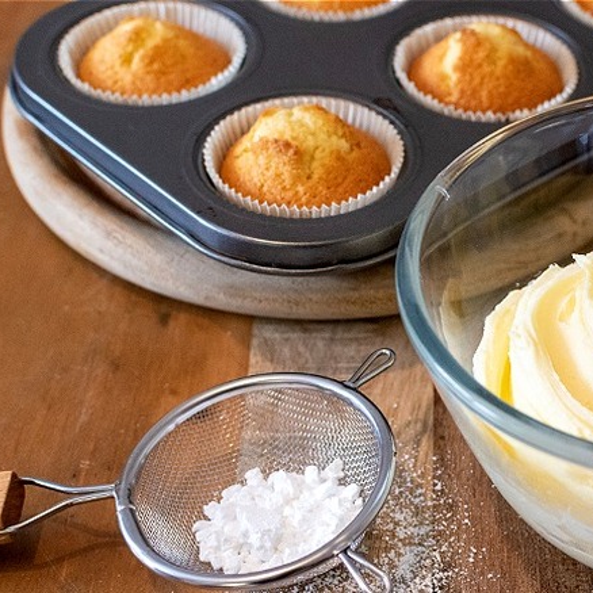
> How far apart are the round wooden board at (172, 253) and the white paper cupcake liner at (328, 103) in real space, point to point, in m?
About 0.082 m, straight-line.
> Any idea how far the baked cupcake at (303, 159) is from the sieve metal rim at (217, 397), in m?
approx 0.096 m
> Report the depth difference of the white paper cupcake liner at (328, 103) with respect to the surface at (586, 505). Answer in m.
The white paper cupcake liner at (328, 103) is 0.165 m farther back.
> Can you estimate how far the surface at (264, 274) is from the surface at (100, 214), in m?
That's roughly 0.070 m.
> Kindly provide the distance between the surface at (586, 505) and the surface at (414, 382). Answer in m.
~0.116 m
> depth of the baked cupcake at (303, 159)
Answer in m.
Roughly 0.583 m from the viewpoint.
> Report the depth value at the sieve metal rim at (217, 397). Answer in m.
Roughly 0.532 m from the viewpoint.
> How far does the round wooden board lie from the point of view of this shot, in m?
That's 0.578 m.
